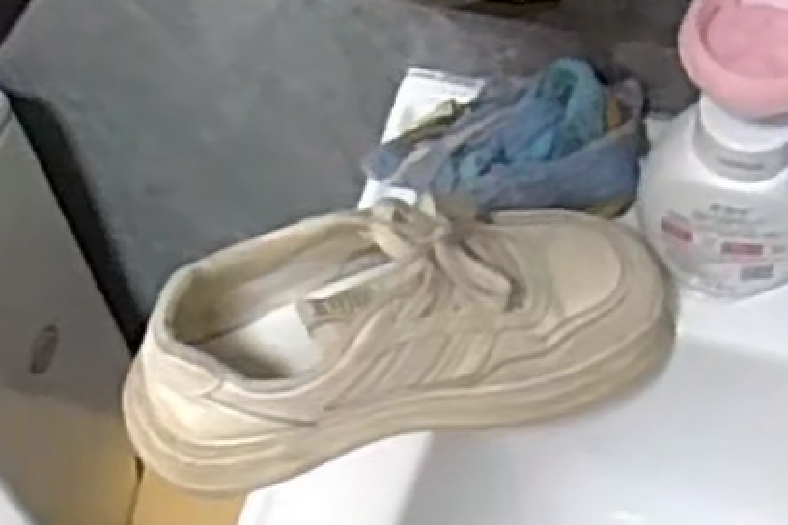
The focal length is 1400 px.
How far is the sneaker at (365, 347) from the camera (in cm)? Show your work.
Edge pixels: (121, 396), (665, 267)
True span parallel to the image plane ≈ 24.8 cm
Span in the image = √((665 − 121)² + (396 − 267)²) = 559 px
Depth = focal length × true span ÷ span in the image = 1400 × 24.8 ÷ 559 = 62.1 cm
